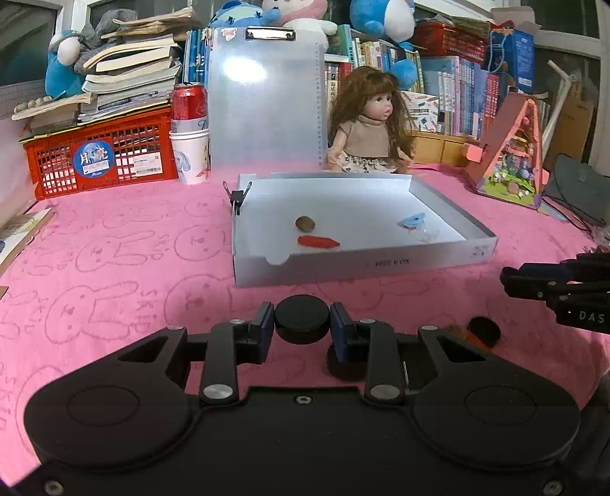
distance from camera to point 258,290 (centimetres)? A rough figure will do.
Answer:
It's about 25 centimetres away.
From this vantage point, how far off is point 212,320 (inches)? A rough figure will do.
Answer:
About 9 inches.
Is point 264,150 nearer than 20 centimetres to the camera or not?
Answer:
no
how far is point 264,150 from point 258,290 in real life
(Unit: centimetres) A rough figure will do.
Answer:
That's roughly 34 centimetres.
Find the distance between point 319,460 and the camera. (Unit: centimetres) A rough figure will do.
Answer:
4 centimetres, roughly.
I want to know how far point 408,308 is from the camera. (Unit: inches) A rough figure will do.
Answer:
Its depth is about 9 inches.
